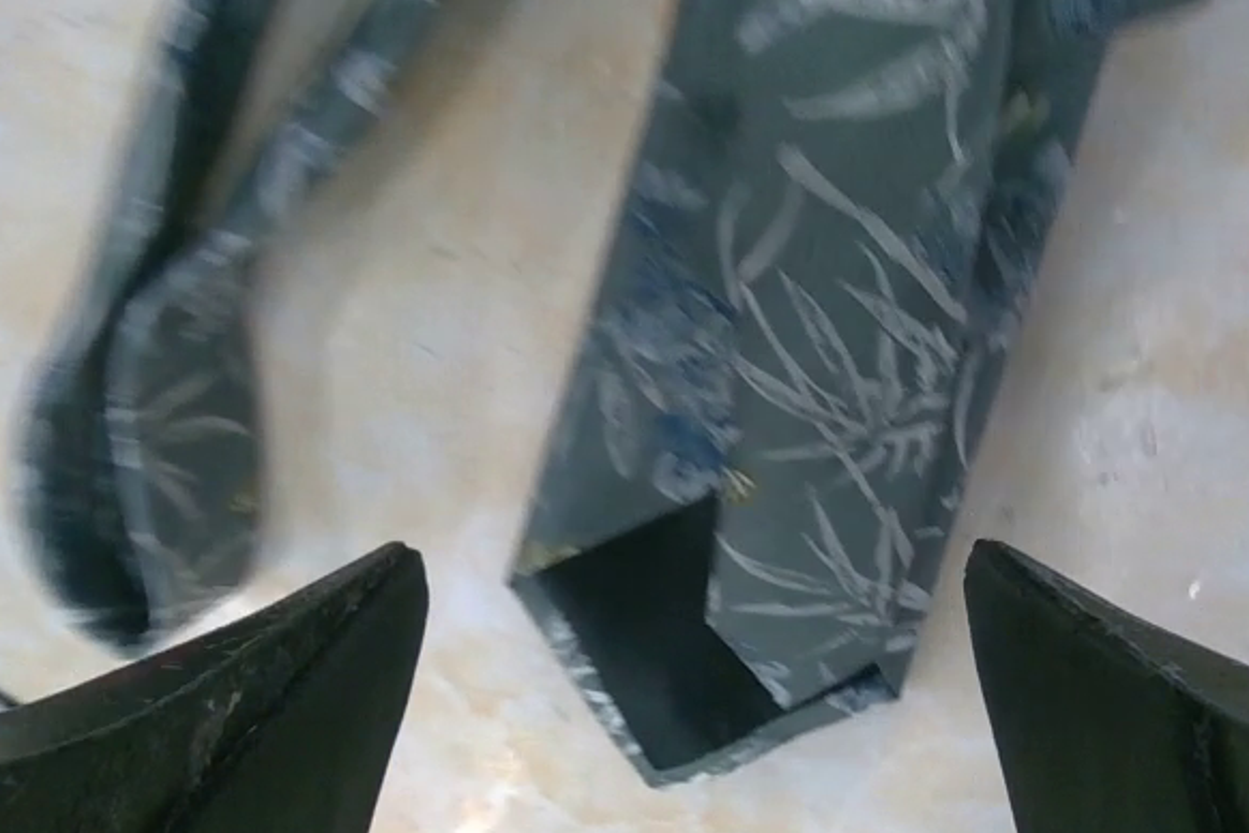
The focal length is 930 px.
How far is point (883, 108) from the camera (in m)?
0.120
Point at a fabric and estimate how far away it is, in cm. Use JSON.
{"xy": [887, 48], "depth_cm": 11.6}
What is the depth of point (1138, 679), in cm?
9.1
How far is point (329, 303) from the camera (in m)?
0.186
